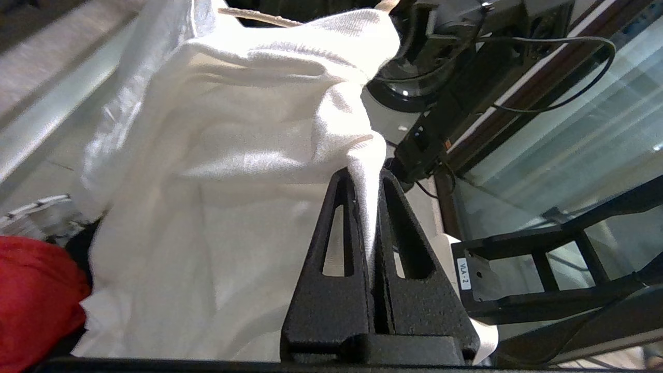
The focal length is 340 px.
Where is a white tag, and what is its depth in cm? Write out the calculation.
Pixel: (463, 273)
Edges: (461, 258), (466, 289)
Size in the image = sqrt((466 - 461)^2 + (289 - 258)^2) = 31 px
Physical size: about 3.8 cm
Distance from the camera = focal length * physical size / size in the image = 340 * 3.8 / 31 = 41.7 cm
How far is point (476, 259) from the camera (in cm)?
40.8
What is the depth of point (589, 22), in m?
1.240
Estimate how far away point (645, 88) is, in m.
1.207
